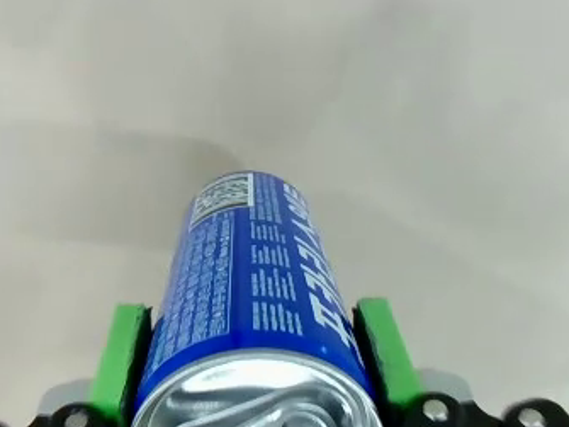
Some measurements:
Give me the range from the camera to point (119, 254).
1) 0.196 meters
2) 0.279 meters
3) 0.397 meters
2)
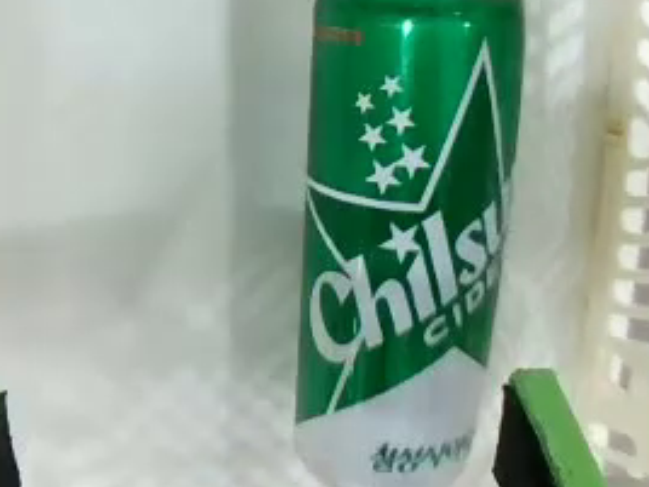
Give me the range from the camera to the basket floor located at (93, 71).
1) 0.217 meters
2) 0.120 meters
1)
